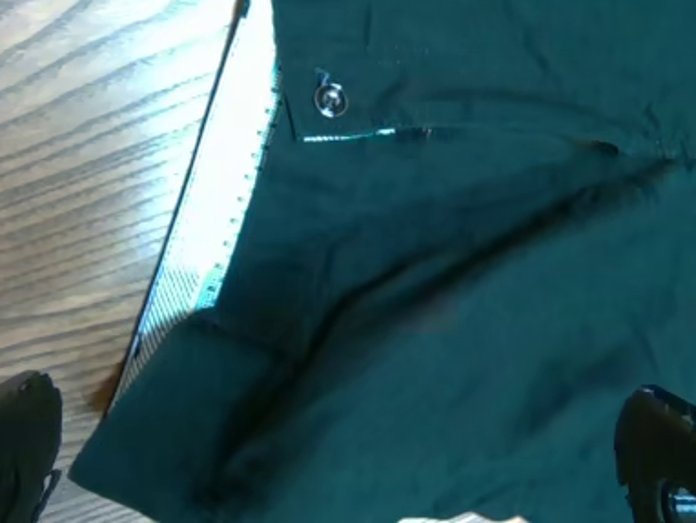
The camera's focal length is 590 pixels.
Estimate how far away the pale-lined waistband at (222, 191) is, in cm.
25.4
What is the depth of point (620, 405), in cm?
31.1
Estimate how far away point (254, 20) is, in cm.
25.9
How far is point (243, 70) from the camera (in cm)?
25.8
